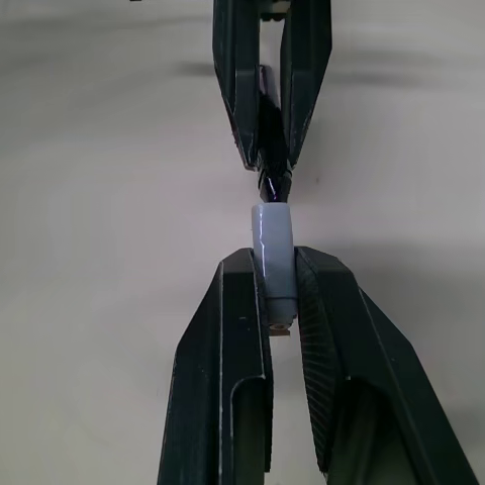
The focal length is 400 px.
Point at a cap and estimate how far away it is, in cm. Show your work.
Position in the image: (271, 244)
Opposite edges: (269, 202), (281, 329)
Apparent span = √((281 − 269)² + (329 − 202)²) = 128 px
Real span ≈ 3.1 cm
Distance from the camera = focal length × real span ÷ apparent span = 400 × 3.1 ÷ 128 = 9.7 cm
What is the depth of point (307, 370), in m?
0.078
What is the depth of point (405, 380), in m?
0.060
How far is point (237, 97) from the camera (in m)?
0.131
